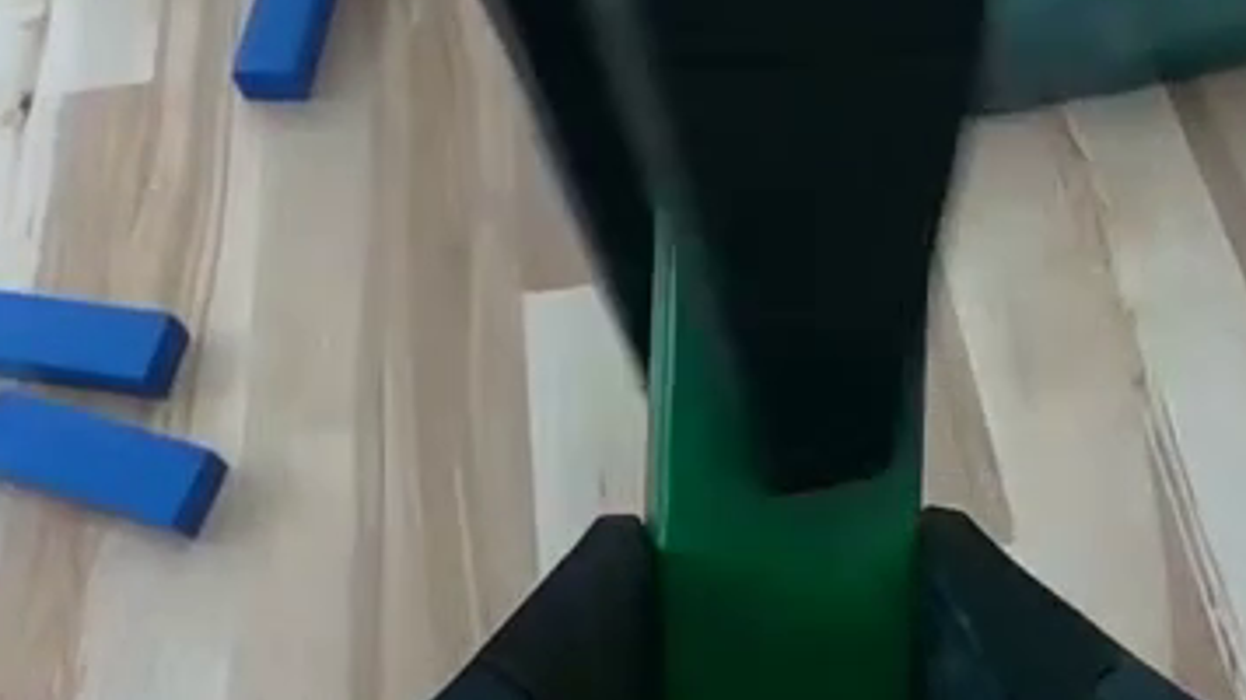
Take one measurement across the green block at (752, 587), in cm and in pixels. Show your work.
Real span ≈ 2.1 cm
Endpoints: (663, 586), (912, 589)
Span in pixels = √((912 - 663)² + (589 - 586)²) = 249 px
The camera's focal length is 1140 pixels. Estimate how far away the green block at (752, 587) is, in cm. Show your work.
Distance = focal length · real span / span in pixels = 1140 · 2.1 / 249 = 9.6 cm
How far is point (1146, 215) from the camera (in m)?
0.358
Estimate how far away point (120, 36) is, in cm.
43.2
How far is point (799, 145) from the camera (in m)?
0.078
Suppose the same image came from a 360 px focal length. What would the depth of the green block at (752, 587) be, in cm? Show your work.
Distance = focal length · real span / span in pixels = 360 · 2.1 / 249 = 3.0 cm
